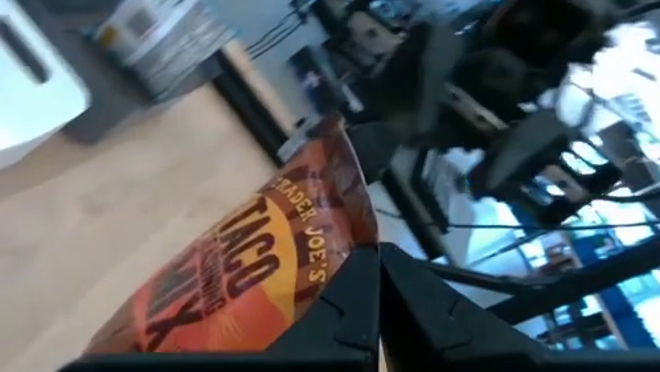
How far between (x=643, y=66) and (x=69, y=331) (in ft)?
15.524

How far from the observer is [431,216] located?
40.03 inches

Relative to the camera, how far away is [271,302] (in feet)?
0.383

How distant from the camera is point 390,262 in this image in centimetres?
9.2

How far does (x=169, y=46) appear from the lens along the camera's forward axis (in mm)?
475

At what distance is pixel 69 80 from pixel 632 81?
15.432 ft

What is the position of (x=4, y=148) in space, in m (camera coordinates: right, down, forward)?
(-0.217, -0.025, 0.283)

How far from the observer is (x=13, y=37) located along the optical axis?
0.323m

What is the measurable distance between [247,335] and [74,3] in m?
0.472

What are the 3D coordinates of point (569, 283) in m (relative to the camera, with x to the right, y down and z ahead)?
(0.373, 0.152, 0.664)

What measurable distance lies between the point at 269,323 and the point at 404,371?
46 millimetres

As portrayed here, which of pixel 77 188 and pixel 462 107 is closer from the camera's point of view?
pixel 462 107

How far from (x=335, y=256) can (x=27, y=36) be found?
0.336 metres

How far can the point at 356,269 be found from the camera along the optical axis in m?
0.088

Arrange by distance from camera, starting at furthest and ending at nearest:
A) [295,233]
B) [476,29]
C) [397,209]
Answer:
1. [397,209]
2. [476,29]
3. [295,233]

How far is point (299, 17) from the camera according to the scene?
111.6 centimetres

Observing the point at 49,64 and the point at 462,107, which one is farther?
the point at 49,64

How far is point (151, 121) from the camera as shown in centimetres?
50.3

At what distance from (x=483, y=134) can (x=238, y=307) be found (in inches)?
7.37

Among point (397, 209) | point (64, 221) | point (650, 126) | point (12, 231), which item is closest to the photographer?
point (12, 231)

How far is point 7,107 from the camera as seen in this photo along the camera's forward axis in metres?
0.342

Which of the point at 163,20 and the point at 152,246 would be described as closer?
the point at 152,246

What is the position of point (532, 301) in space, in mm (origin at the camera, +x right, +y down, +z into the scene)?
(326, 185, 688)
